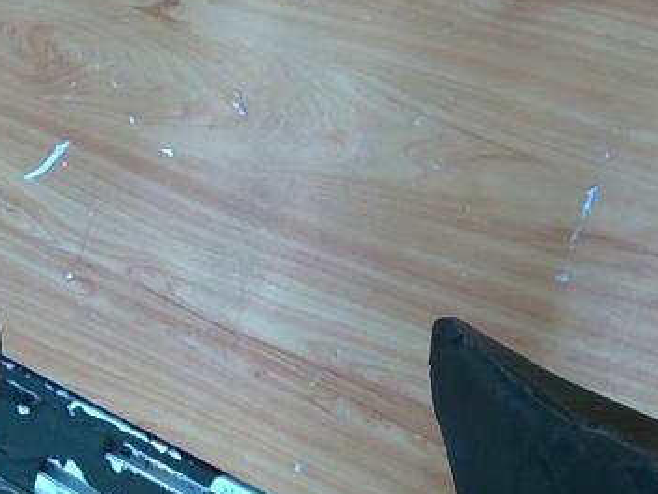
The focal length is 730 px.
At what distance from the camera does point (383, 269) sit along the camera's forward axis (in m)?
0.329

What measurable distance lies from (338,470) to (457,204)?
13.3cm

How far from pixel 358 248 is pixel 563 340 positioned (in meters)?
0.093

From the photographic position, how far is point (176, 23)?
13.69 inches

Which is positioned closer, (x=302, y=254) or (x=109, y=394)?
(x=302, y=254)

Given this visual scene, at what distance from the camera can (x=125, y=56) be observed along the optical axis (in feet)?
1.166

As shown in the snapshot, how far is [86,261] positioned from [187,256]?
0.058 m

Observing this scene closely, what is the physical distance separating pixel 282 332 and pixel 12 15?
0.224m

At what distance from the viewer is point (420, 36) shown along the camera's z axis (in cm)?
31.9

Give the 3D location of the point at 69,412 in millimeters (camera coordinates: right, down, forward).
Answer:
(-138, 89, 374)

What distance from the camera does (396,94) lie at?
0.323 meters

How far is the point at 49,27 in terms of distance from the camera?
1.201ft

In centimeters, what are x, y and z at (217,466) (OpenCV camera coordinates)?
(-5.5, 10.8, 35.3)

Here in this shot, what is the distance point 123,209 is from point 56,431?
0.417 ft

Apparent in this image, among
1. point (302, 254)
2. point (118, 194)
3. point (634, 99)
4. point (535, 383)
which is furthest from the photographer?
point (118, 194)

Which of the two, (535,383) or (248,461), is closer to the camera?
(535,383)

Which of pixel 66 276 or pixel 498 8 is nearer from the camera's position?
pixel 498 8

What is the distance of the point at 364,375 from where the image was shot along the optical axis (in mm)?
333

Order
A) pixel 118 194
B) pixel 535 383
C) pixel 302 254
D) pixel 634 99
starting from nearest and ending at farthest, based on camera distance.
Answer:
pixel 535 383, pixel 634 99, pixel 302 254, pixel 118 194

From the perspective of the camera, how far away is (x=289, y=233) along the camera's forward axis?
33.9 centimetres

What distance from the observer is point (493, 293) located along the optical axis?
31.7 cm

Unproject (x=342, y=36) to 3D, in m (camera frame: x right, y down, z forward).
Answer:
(0.005, -0.095, 0.328)

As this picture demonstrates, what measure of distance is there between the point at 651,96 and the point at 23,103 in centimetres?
29.9
